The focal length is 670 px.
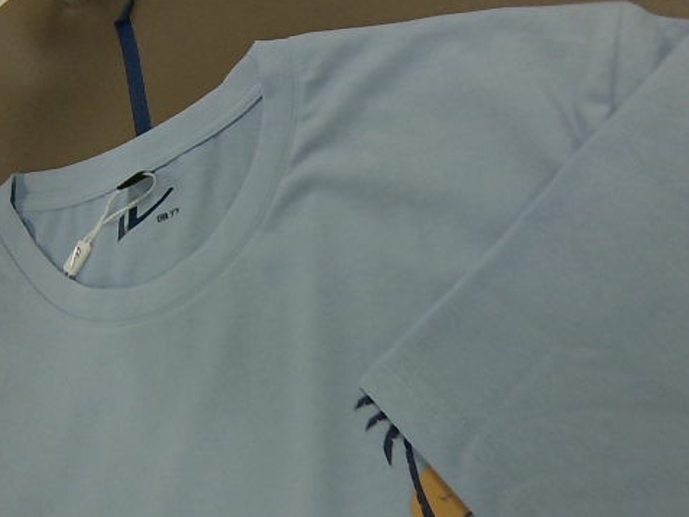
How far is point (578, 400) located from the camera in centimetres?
24.3

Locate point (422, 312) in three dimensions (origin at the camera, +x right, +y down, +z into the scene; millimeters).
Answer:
(31, 22, 273)

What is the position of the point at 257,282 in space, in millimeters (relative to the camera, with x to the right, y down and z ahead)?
(-40, 11, 304)

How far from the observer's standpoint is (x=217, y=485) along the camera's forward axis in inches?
11.29

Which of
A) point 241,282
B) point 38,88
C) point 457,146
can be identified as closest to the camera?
point 457,146

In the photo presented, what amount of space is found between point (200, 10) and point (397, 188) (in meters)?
0.158

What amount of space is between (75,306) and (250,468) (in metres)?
0.130

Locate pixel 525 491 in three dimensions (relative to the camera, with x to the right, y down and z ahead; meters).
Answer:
(0.064, 0.083, 0.242)

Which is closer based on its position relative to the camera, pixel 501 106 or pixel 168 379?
pixel 501 106

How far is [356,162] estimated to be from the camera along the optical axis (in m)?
0.301

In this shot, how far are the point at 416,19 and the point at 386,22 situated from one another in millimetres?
15

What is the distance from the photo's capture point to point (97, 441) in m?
0.314

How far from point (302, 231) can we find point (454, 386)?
0.096m

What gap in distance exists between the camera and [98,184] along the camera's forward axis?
352 millimetres

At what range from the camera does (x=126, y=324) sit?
1.065 feet

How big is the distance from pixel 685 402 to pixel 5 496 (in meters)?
0.307

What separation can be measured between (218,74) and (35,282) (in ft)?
0.486

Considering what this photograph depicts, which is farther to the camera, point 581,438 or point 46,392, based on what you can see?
point 46,392

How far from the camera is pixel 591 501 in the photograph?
0.233 m

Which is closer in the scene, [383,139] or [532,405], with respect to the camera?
[532,405]

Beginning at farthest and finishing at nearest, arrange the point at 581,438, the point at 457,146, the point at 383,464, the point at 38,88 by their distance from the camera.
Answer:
the point at 38,88 > the point at 457,146 > the point at 383,464 > the point at 581,438

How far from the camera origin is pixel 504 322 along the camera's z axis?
26.0cm

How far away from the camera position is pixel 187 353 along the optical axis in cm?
30.8
